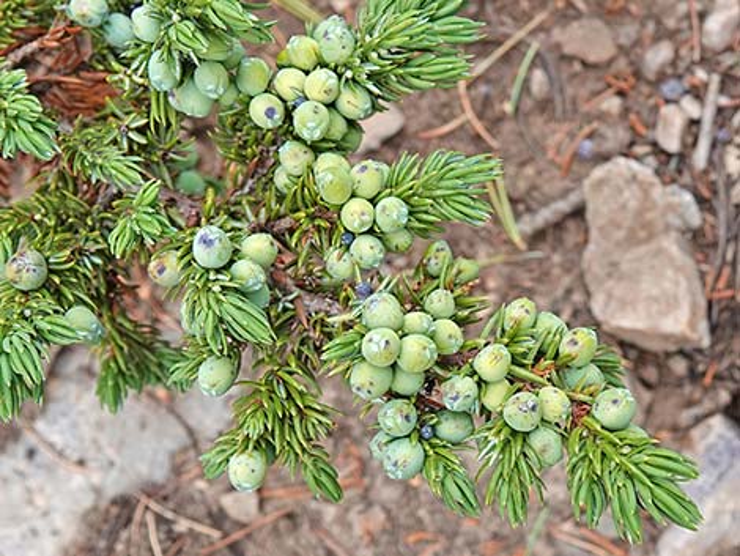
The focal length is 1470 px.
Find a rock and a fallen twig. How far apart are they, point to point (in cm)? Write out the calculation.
Rock: at (640, 262), depth ≈ 34.6 cm
Fallen twig: at (707, 125), depth ≈ 34.9 cm
Difference across the image ≈ 3.7 cm
Depth difference = 34.9 − 34.6 = 0.3 cm
Total distance = √(difference across the image² + depth difference²) = √(3.7² + 0.3²) = 3.7 cm
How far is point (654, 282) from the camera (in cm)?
34.2
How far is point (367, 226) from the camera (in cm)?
20.9
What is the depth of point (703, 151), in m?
0.349
